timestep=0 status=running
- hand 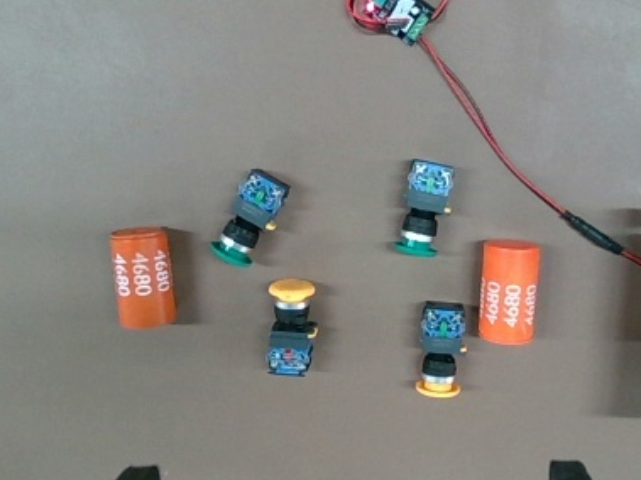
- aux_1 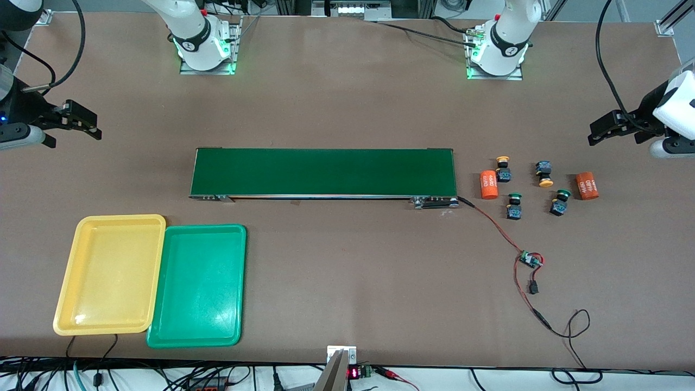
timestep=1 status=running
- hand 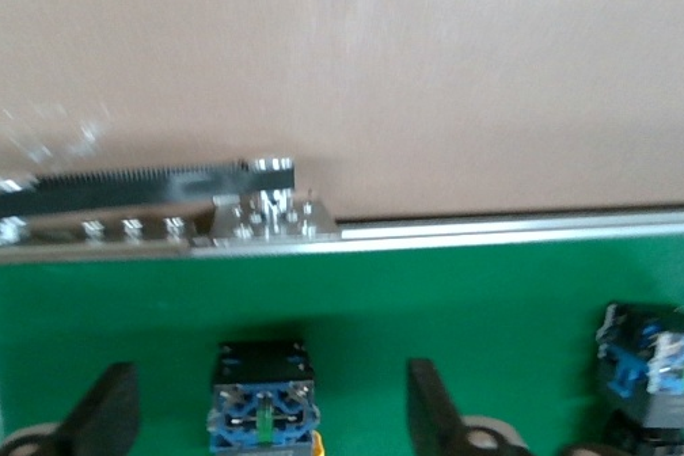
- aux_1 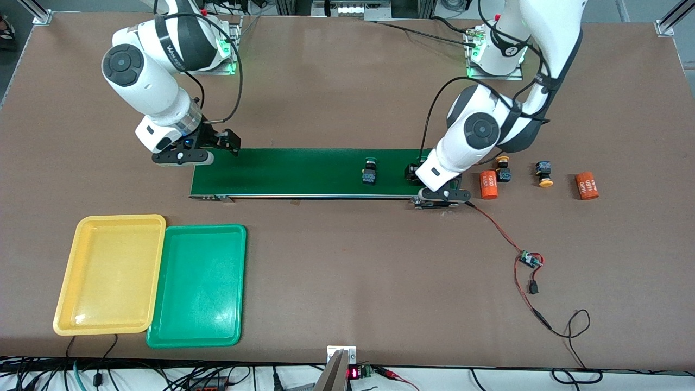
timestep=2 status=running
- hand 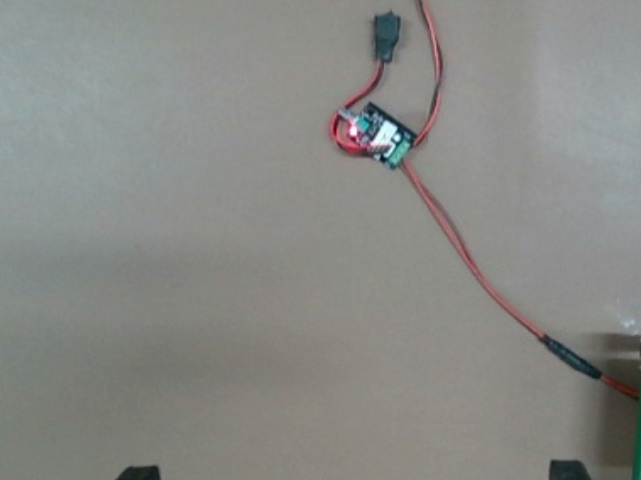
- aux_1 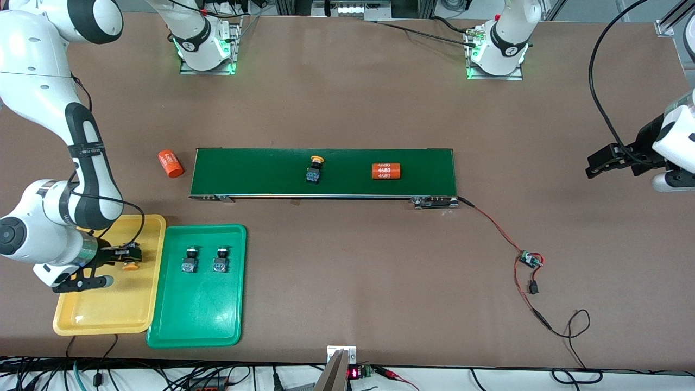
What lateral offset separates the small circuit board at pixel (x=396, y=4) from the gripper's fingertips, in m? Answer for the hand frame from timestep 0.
0.006 to the right
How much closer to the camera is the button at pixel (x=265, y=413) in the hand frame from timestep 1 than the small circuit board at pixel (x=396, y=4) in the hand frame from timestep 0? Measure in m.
0.348
